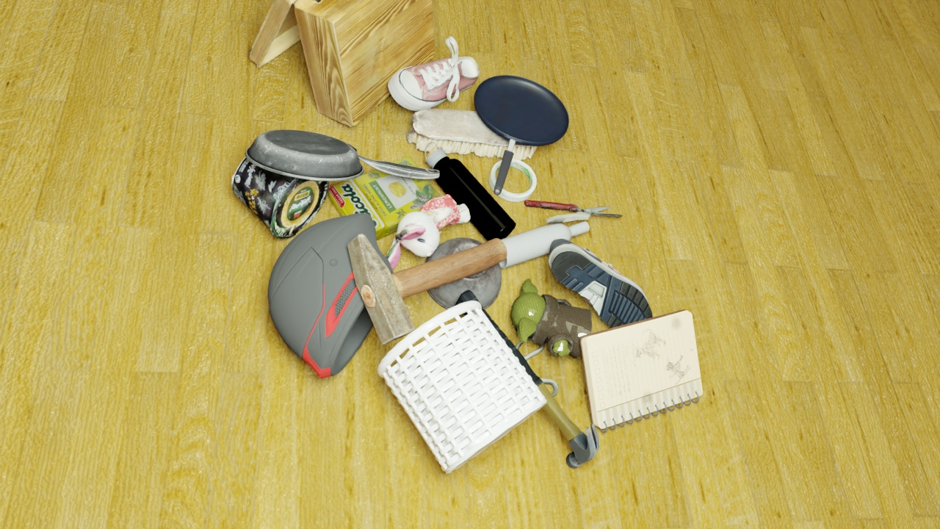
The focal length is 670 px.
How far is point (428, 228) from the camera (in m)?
1.13
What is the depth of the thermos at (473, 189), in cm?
126.7
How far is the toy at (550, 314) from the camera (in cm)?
116.2
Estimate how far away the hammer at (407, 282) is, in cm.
106.2
